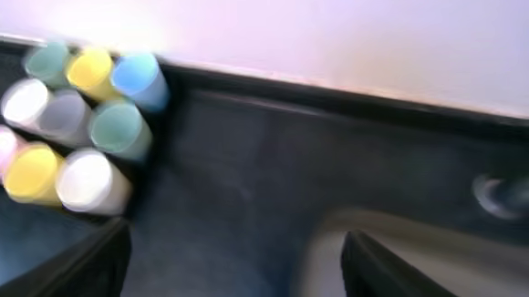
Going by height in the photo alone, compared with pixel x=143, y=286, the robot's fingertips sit higher.
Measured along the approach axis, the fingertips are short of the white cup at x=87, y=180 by 23.9 cm.
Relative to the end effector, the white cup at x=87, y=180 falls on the left.
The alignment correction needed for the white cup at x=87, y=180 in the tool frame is 19.8 cm left and 15.8 cm down.
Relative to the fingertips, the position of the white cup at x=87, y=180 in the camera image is higher.
